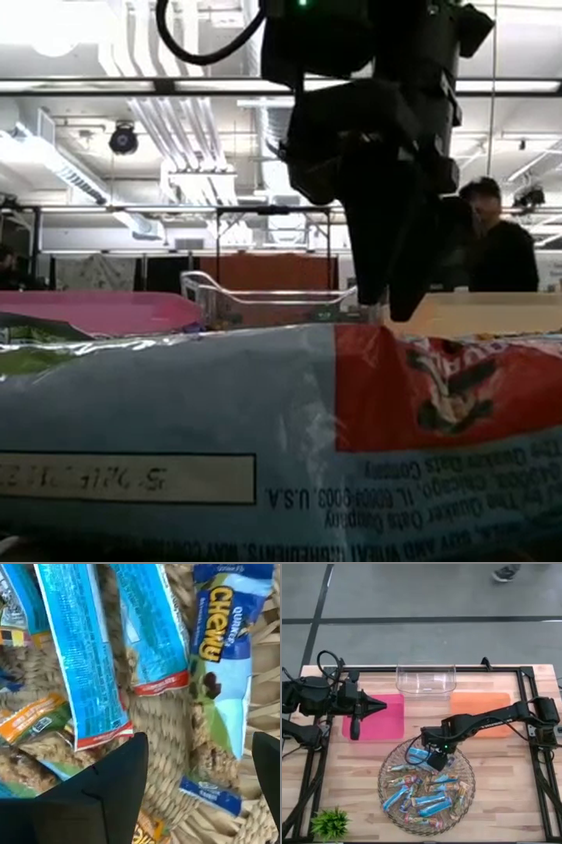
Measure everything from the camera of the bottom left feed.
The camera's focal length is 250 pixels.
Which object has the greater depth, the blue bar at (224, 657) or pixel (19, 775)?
Pixel (19, 775).

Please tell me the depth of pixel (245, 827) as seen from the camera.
15.7 cm.

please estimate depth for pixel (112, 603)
14.6 cm.

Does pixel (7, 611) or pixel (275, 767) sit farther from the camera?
Pixel (7, 611).

